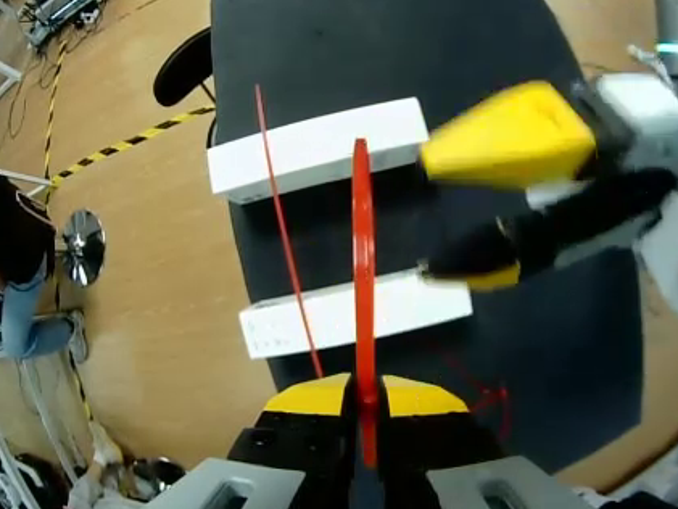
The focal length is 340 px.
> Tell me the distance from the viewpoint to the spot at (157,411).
About 135.5 centimeters from the camera.
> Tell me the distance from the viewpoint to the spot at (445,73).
About 49.6 centimeters from the camera.
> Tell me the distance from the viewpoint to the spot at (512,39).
About 48.7 centimeters from the camera.
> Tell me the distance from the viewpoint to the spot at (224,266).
About 132.2 centimeters from the camera.
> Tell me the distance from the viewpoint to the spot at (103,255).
About 137.0 centimeters from the camera.
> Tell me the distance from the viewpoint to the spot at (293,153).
About 40.1 centimeters from the camera.
